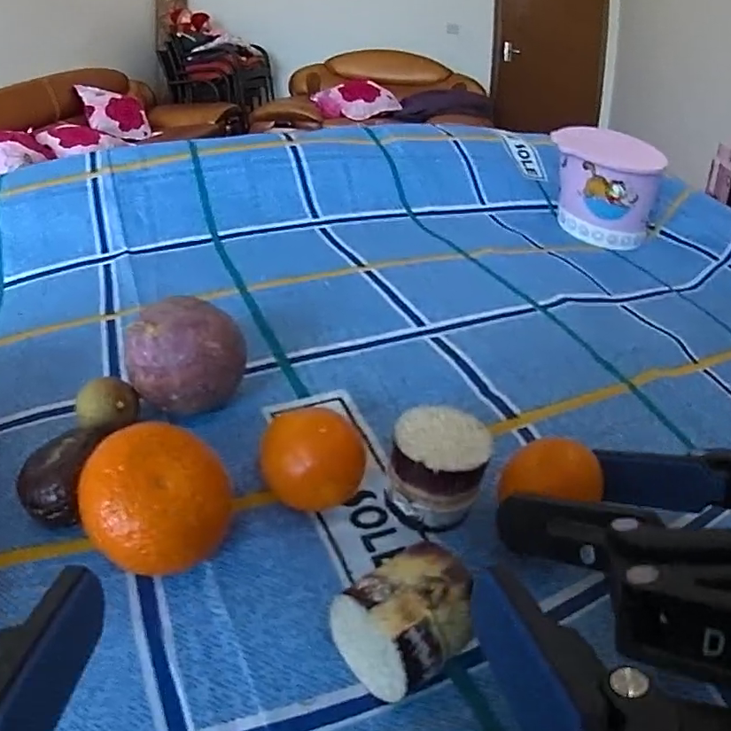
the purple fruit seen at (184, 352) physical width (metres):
0.047
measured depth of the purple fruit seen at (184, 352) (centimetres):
19.7
